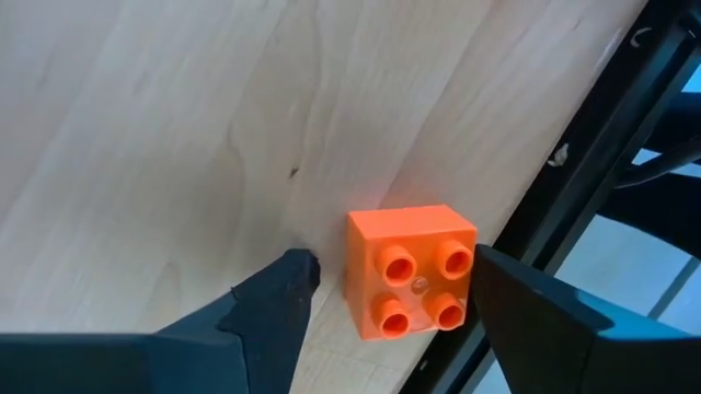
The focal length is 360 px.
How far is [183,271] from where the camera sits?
3.62 inches

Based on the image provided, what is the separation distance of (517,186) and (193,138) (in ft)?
0.29

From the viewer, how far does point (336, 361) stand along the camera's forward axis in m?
0.11

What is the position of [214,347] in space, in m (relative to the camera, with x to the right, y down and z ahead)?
(-0.020, 0.021, 0.049)

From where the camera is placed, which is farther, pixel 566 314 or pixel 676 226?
pixel 676 226

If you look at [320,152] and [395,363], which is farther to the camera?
[395,363]

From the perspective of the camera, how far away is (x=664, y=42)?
0.09m

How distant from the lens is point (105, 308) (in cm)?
9.1

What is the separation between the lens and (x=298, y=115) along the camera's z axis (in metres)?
0.08

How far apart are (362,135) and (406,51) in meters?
0.02

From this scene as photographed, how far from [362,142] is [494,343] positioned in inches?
2.35

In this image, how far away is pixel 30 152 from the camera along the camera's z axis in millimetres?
77

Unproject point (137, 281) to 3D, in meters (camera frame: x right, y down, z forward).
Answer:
(-0.056, 0.021, 0.091)

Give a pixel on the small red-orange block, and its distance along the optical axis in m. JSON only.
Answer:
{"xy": [411, 271], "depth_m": 0.086}

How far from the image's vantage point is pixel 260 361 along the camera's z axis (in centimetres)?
6.6

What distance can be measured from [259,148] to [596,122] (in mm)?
93

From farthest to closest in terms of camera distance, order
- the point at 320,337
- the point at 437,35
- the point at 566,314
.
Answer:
the point at 320,337
the point at 437,35
the point at 566,314

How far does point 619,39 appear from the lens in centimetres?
9.3
